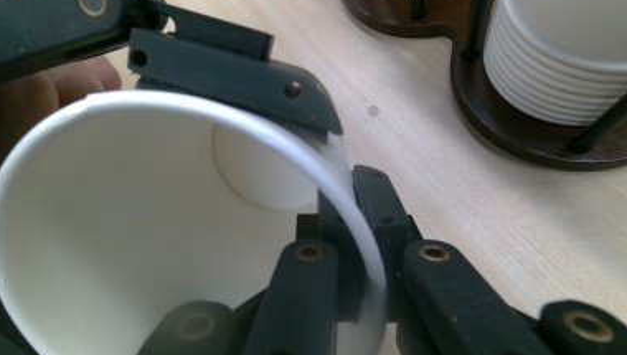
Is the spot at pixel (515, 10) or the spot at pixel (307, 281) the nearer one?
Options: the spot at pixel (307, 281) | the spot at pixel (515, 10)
the spot at pixel (307, 281)
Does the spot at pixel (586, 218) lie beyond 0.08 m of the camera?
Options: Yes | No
Yes
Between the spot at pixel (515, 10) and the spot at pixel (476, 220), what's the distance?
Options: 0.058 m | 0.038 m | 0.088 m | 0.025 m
0.088 m
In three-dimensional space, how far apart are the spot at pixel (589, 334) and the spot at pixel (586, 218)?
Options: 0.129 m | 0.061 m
0.129 m
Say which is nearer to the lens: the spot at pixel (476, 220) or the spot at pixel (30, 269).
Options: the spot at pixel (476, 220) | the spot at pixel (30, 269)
the spot at pixel (30, 269)
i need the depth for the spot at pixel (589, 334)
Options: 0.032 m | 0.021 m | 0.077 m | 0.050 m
0.050 m
